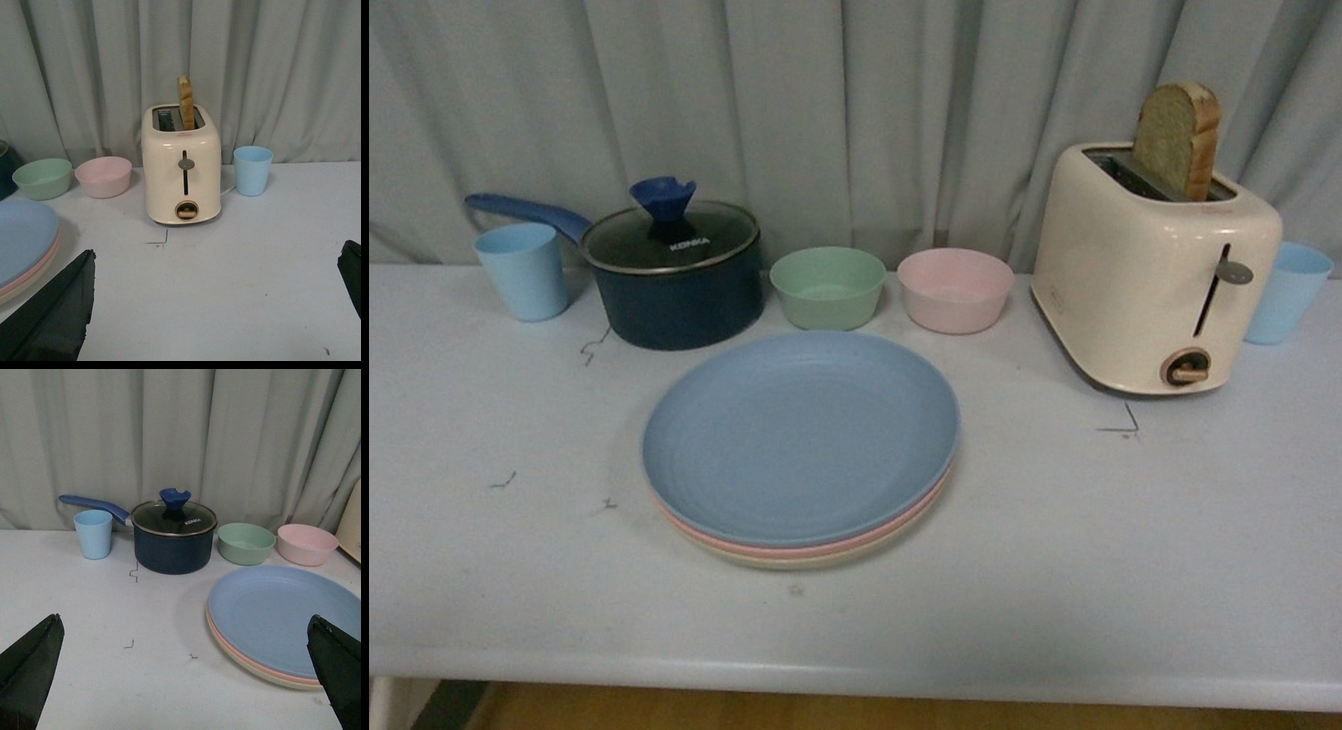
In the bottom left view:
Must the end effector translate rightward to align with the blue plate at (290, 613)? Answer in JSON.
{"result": true}

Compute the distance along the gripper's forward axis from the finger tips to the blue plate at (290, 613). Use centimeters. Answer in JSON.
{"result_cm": 28.3}

